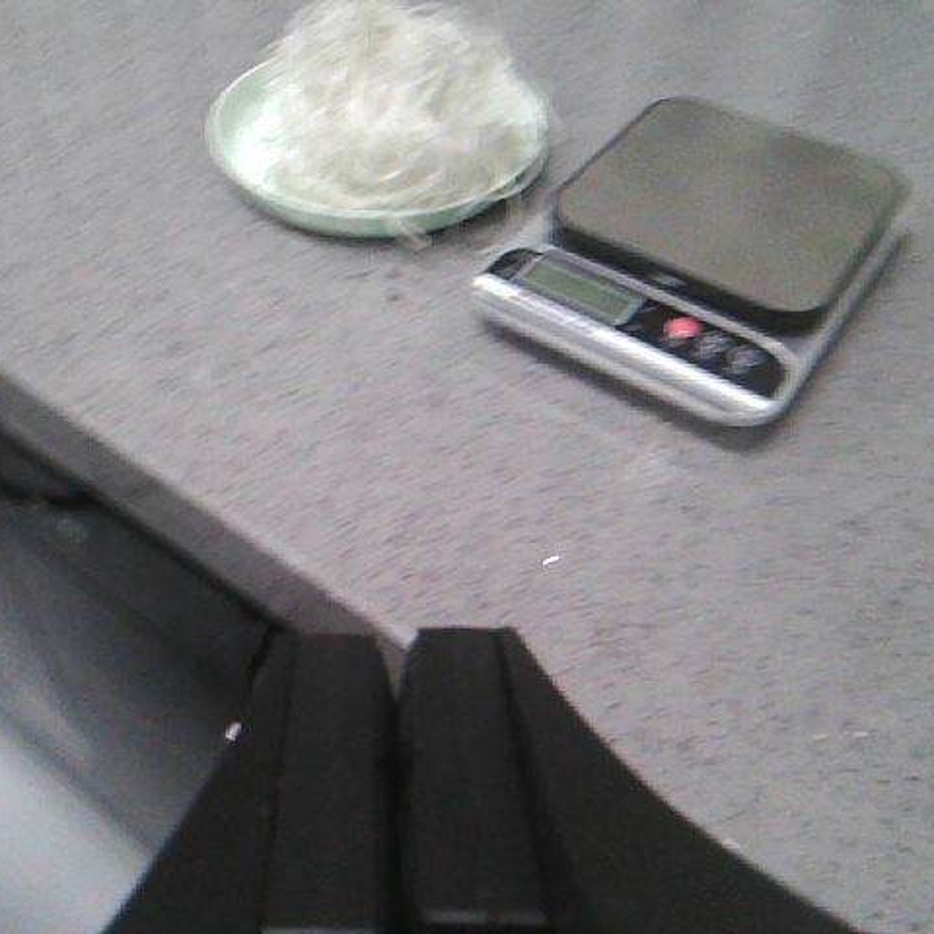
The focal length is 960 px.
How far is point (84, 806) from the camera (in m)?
1.128
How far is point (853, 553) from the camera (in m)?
0.369
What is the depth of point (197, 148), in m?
0.555
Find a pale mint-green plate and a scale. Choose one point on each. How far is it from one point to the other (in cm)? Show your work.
Pale mint-green plate: at (244, 121), depth ≈ 55.3 cm
Scale: at (701, 261), depth ≈ 43.0 cm
Gap across the image ≈ 24.4 cm
Depth gap = 55.3 - 43.0 = 12.3 cm
Distance = sqrt(gap across the image^2 + depth gap^2) = sqrt(24.4^2 + 12.3^2) = 27.3 cm
